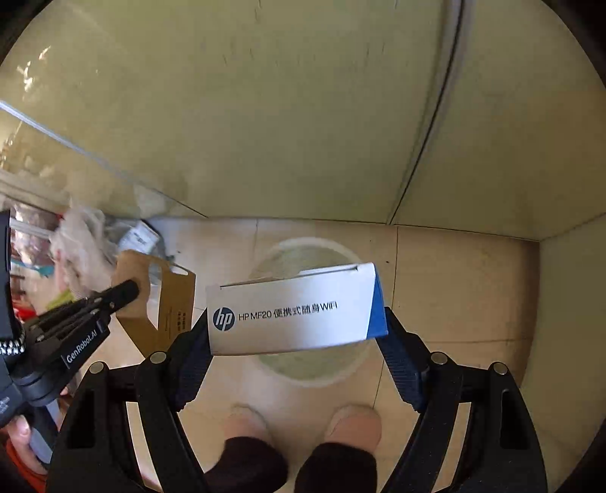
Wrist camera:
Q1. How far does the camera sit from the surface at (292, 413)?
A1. 38.7 cm.

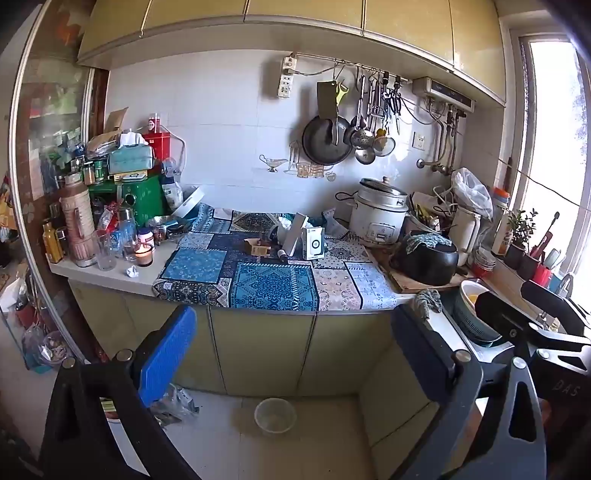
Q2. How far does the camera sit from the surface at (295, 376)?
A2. 86.2 cm.

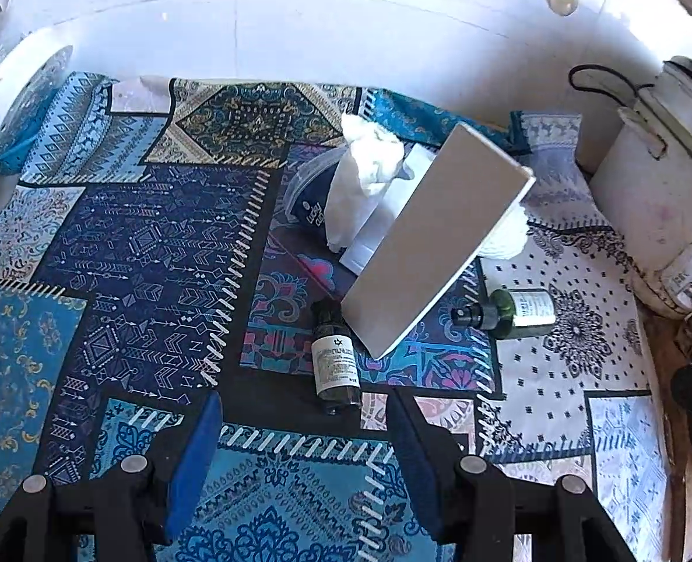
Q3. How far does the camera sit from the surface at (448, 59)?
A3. 36.3 cm.

